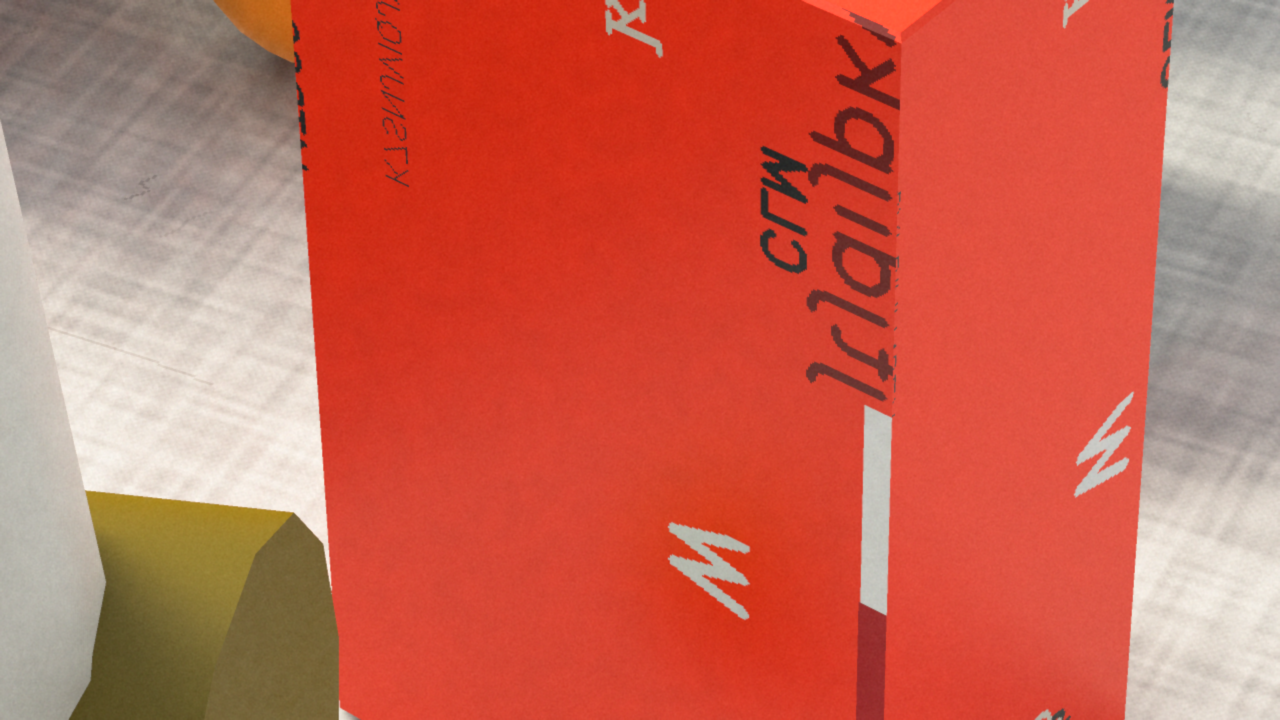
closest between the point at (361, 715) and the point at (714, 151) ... The point at (714, 151)
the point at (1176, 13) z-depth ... 892 mm
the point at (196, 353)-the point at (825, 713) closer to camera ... The point at (825, 713)
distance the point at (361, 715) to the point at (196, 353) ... 96 mm
